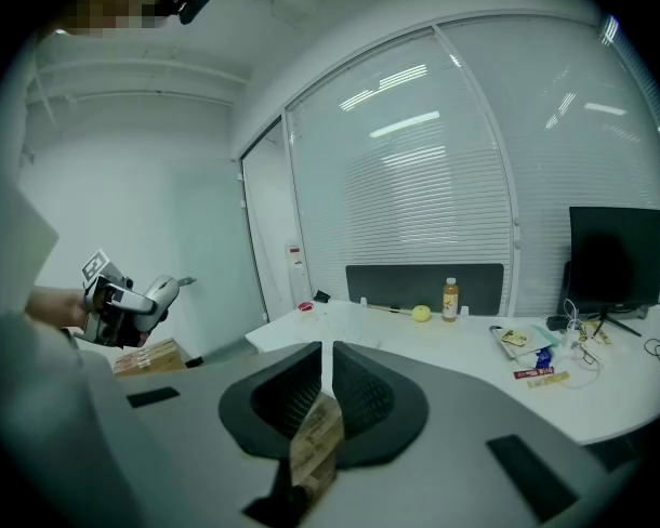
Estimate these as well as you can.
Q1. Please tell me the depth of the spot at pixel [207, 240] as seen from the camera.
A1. 135 centimeters

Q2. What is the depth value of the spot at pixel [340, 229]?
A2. 89 centimeters

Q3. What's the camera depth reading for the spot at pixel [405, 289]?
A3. 71 centimeters

